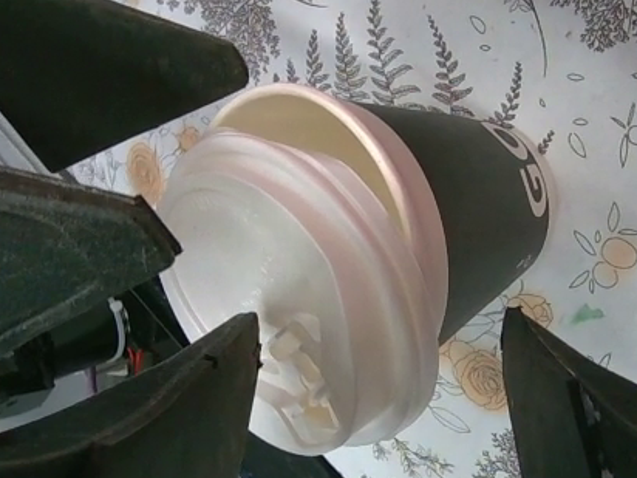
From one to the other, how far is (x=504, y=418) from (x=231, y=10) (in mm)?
238

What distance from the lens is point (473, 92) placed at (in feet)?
0.760

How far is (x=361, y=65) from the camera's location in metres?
0.267

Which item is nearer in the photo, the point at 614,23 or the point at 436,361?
the point at 436,361

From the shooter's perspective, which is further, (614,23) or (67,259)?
(614,23)

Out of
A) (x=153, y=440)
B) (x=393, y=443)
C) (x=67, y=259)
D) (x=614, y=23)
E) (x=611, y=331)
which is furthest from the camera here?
(x=393, y=443)

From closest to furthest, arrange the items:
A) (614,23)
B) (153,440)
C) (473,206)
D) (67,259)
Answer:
(153,440) → (67,259) → (473,206) → (614,23)

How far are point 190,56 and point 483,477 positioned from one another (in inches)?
8.37

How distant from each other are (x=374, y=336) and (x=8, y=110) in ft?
0.451

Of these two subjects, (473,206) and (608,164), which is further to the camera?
(608,164)

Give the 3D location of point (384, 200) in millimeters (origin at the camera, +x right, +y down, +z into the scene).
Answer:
(15, -8, 133)

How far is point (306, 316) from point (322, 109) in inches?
1.85

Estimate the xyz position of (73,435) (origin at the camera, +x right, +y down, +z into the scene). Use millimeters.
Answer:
(-30, 25, 79)

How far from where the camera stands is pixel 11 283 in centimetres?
10.7

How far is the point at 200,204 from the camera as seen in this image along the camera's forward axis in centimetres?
14.8

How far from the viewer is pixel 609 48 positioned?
19.4cm

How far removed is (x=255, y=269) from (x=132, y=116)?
0.259ft

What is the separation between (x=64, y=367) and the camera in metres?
0.410

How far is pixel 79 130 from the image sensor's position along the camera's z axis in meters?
0.196

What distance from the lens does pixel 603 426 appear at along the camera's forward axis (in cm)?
7.7

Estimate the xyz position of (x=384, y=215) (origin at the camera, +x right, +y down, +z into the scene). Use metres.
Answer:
(0.014, -0.005, 0.130)

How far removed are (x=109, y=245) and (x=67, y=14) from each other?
0.102 meters

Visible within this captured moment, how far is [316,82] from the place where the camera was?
287 mm
